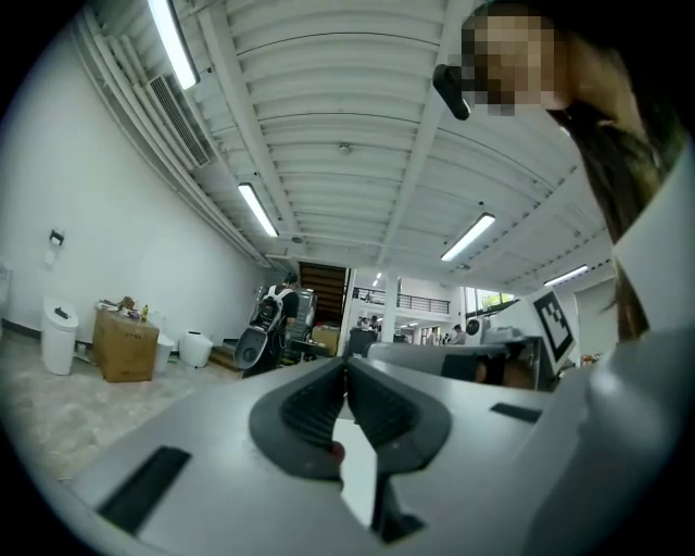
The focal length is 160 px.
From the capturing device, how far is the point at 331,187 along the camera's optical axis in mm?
1968

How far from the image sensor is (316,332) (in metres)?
3.12

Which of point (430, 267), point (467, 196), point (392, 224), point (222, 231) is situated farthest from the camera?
point (430, 267)

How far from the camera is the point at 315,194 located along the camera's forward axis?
2133 millimetres

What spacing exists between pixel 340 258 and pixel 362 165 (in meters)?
2.10

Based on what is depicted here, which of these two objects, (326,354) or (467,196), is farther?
(326,354)

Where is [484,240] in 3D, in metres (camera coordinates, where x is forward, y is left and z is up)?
(2.248, -2.334, 0.629)

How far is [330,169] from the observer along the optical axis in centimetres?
171.9

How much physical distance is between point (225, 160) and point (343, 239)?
2136 mm

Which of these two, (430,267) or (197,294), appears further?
(430,267)

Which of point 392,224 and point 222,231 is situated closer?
point 392,224

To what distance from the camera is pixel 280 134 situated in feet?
4.33

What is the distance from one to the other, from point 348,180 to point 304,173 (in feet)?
1.81

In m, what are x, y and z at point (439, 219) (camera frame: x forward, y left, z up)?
(2.133, -1.351, 0.847)

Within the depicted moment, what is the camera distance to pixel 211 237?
251.9 centimetres

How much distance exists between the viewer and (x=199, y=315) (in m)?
2.41

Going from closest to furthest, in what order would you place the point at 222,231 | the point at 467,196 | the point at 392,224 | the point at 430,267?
the point at 467,196 < the point at 392,224 < the point at 222,231 < the point at 430,267

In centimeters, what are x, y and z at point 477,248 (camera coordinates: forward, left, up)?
(248.6, -236.8, 53.7)

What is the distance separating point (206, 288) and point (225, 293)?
0.57 meters

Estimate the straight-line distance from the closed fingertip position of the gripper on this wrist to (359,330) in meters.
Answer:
3.47

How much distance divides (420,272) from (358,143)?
9.581 ft

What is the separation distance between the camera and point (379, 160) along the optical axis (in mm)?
1512

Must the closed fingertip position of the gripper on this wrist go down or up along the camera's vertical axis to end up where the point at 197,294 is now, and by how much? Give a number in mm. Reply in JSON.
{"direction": "down", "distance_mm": 260}

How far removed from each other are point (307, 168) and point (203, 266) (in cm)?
253.5

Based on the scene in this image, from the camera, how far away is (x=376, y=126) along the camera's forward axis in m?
1.18

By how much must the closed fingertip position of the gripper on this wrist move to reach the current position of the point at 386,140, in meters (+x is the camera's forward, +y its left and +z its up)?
(1.183, -0.373, 1.390)

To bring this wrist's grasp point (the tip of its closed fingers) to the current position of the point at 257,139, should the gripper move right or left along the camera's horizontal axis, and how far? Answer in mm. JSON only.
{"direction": "left", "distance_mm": 938}
